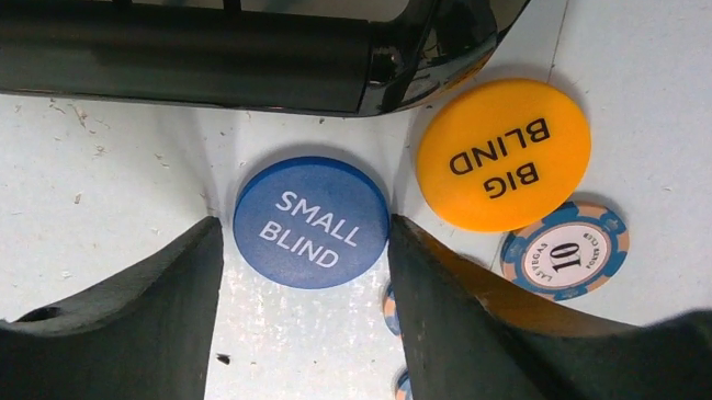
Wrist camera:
### Checking: how far is the blue SMALL BLIND button at pixel (x=311, y=210) from the orange BIG BLIND button at pixel (x=505, y=148)?
roughly 5.8 centimetres

### Would a ruler show the orange BIG BLIND button at pixel (x=505, y=148) as wider than 2.1 centimetres? Write 1 for yes and 0 for no.
1

### how far away is the blue SMALL BLIND button at pixel (x=311, y=210) from the camera in this shot
roughly 14.1 centimetres

### Estimate depth: the orange BIG BLIND button at pixel (x=505, y=148).
roughly 13.3 centimetres

